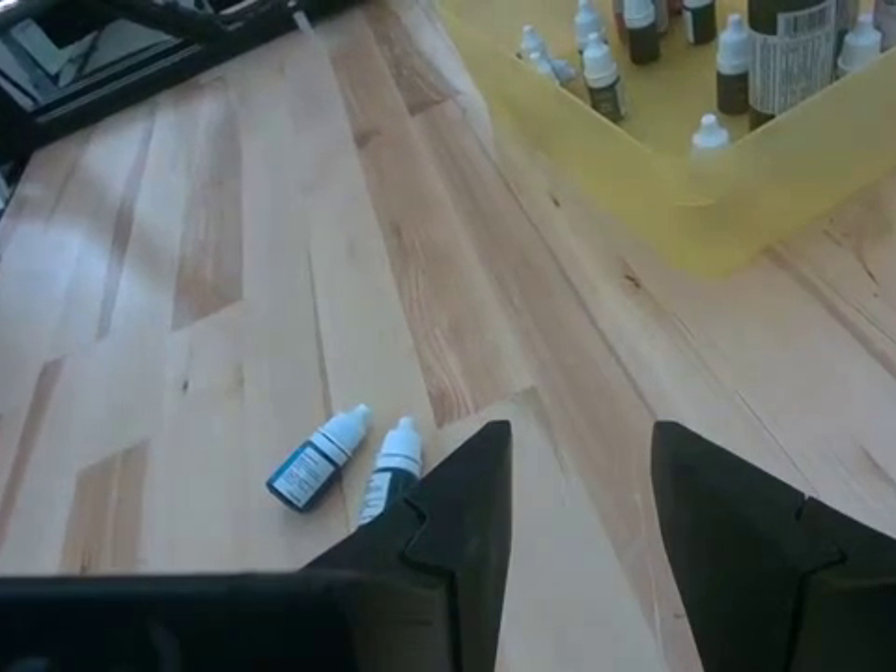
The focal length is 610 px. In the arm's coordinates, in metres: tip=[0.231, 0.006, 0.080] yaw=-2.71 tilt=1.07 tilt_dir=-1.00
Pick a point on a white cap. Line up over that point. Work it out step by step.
White cap: pixel (865, 38)
Where the gripper would land: (645, 605)
Gap right in the picture ~ 0.125 m
Gap up in the picture ~ 0.209 m
Picture right, in the arm's axes = (cos(yaw), sin(yaw)) = (cos(-2.71), sin(-2.71)) = (-0.908, -0.418)
Picture up, in the arm's axes = (-sin(yaw), cos(yaw)) = (0.418, -0.908)
Move = gap right * picture right + gap up * picture up = 0.125 * (-0.908, -0.418) + 0.209 * (0.418, -0.908) = (-0.026, -0.242) m
Target = tip + move = (0.231, 0.006) + (-0.026, -0.242) = (0.205, -0.236) m
Length of the move = sqrt((-0.026)**2 + (-0.242)**2) = 0.243 m
Lined up to begin with (within 0.02 m)? 0.243 >= 0.02, so no
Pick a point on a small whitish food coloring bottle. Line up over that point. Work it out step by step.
Small whitish food coloring bottle: pixel (603, 83)
Where the gripper would land: (645, 605)
Gap right in the picture ~ 0.012 m (as if seen from straight overhead; perspective puts the point's pixel left of the landing spot)
Gap up in the picture ~ 0.259 m
Picture right, in the arm's axes = (cos(yaw), sin(yaw)) = (cos(-2.71), sin(-2.71)) = (-0.908, -0.418)
Picture up, in the arm's axes = (-sin(yaw), cos(yaw)) = (0.418, -0.908)
Move = gap right * picture right + gap up * picture up = 0.012 * (-0.908, -0.418) + 0.259 * (0.418, -0.908) = (0.097, -0.240) m
Target = tip + move = (0.231, 0.006) + (0.097, -0.240) = (0.328, -0.234) m
Length of the move = sqrt(0.097**2 + (-0.240)**2) = 0.259 m
Lined up to begin with (within 0.02 m)? 0.259 >= 0.02, so no
